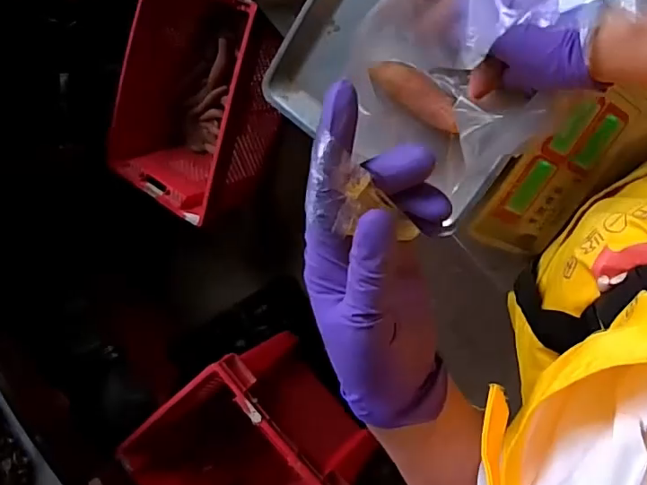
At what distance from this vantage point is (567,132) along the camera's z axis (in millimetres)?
453

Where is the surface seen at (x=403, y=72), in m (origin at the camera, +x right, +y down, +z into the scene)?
(0.068, -0.147, 0.459)

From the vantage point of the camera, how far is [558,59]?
32.2cm

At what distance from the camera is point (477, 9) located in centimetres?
34.6

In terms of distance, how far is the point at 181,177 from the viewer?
1.63m

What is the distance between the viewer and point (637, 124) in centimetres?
44.8

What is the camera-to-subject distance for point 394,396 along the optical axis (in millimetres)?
298

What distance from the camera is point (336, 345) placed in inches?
11.40

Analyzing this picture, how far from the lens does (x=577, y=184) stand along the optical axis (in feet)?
1.60

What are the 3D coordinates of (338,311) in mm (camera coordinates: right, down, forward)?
(7, 35, 279)

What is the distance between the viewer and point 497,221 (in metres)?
0.51
